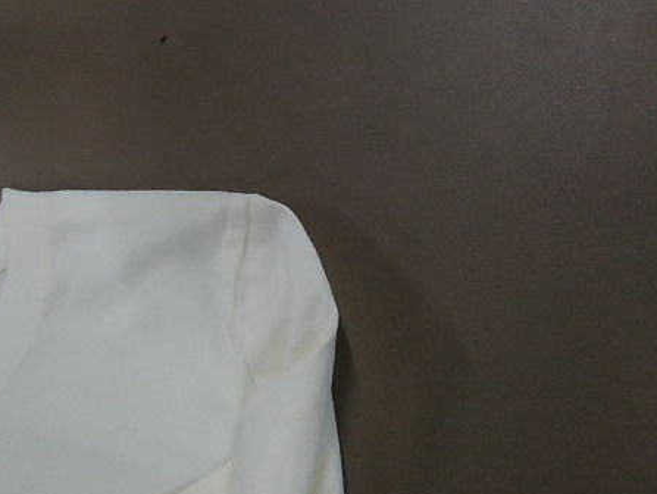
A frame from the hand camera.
So how far is the spot at 548,127 from the spot at 432,300?
a) 8.3 cm
b) 5.5 cm
Answer: a)
So how far is the spot at 294,299 from the spot at 5,11?
a) 11.7 cm
b) 44.7 cm
c) 87.2 cm
d) 22.9 cm
Answer: d)
So how far is the spot at 587,488 from the spot at 285,413?
a) 11.6 cm
b) 23.2 cm
c) 16.4 cm
d) 32.7 cm
Answer: a)
how about the spot at 294,299, is it farther than 20 cm from the camera
a) Yes
b) No
Answer: a)
the depth at the spot at 587,488?
a) 24.6 cm
b) 8.1 cm
c) 14.1 cm
Answer: a)
